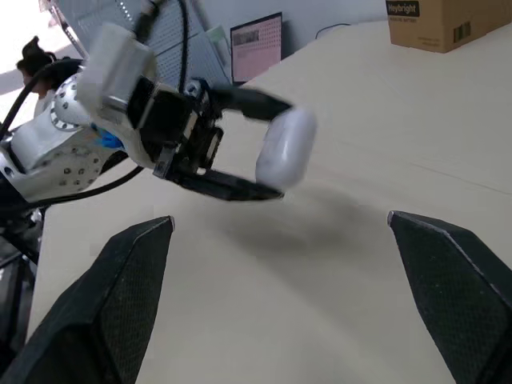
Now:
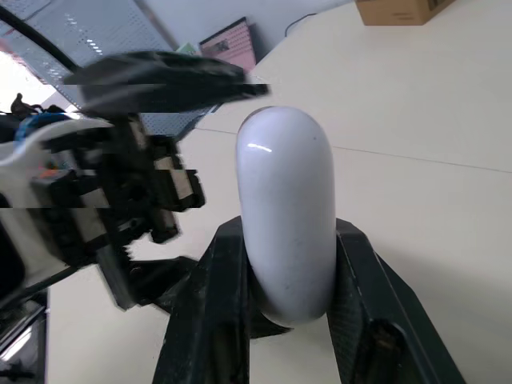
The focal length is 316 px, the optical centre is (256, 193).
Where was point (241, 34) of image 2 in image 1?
[274, 28]
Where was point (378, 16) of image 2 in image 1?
[406, 37]
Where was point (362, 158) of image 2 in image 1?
[363, 158]
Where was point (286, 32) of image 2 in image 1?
[317, 35]
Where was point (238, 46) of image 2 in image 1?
[268, 39]
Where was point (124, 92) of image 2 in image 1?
moved
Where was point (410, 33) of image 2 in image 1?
[432, 58]
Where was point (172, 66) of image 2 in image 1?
moved
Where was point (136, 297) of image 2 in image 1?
moved
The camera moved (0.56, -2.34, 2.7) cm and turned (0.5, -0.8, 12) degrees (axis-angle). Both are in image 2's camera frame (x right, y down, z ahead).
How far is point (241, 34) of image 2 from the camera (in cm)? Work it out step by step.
Match in image 1: (274, 28)
Lens distortion: small
With the camera's turn undone = (274, 28) rotated by (-0.5, 0.8, -12) degrees = (244, 31)
Parallax in x = 244 - 241 = 3 px, too small to triangulate
Estimated depth ≈ 93.2 cm
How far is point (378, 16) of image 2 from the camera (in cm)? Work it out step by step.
Match in image 1: (406, 37)
Lens distortion: small
With the camera's turn undone = (406, 37) rotated by (-0.5, 0.8, -12) degrees = (375, 11)
Parallax in y = 11 - 16 = -5 px, too small to triangulate
Estimated depth ≈ 48.2 cm
